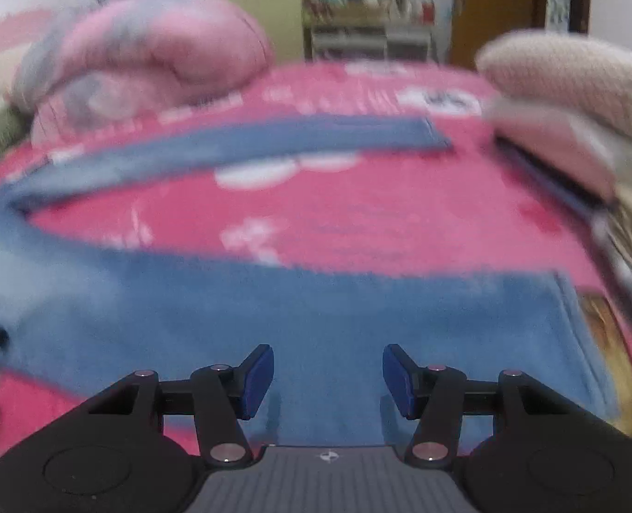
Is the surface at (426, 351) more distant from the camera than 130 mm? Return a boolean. True
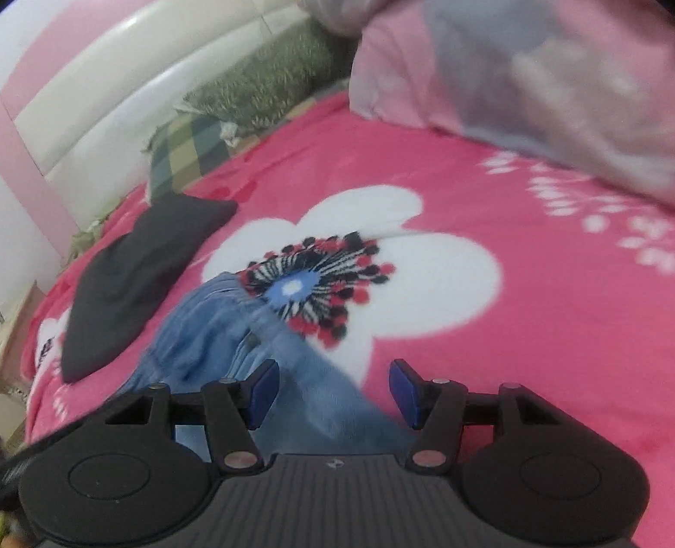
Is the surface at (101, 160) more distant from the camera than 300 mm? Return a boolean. True
